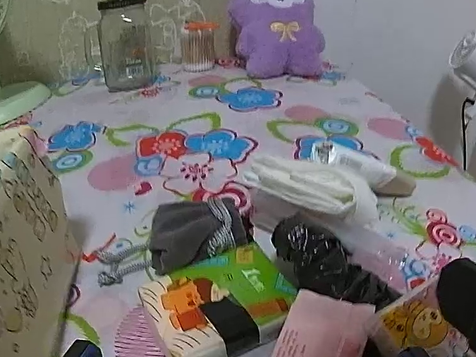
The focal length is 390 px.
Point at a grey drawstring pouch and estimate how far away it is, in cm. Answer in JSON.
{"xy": [186, 230], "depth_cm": 21.2}
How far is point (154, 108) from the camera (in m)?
0.458
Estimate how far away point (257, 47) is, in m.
0.524
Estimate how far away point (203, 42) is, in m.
0.556
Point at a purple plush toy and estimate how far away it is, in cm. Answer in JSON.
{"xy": [271, 8], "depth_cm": 51.1}
